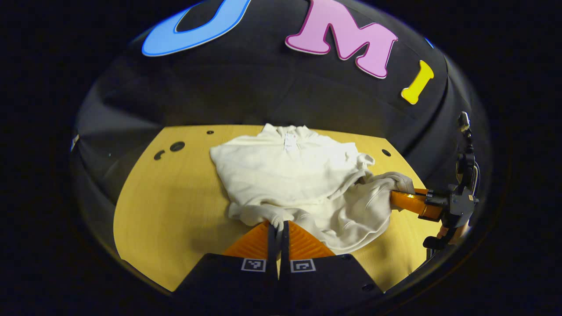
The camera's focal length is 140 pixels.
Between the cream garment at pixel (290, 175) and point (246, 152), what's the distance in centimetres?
13.2 centimeters
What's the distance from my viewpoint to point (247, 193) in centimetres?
24.3 centimeters
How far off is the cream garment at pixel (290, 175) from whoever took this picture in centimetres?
31.5 centimeters
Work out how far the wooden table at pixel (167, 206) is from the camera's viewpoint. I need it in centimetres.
20.5 centimeters
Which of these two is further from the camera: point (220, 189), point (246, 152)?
point (246, 152)
